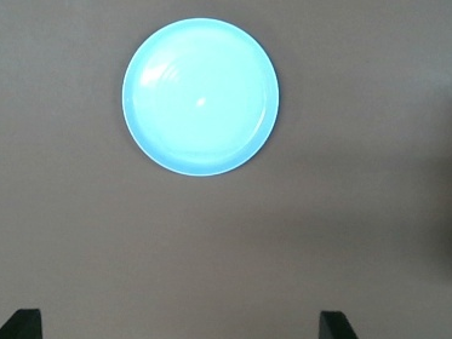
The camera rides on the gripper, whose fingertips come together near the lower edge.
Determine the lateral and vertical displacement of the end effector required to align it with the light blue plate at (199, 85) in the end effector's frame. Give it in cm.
Left 0.3 cm and up 11.6 cm

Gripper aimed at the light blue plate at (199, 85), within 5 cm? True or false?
False

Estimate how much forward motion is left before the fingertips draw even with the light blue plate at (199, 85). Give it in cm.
41.2 cm

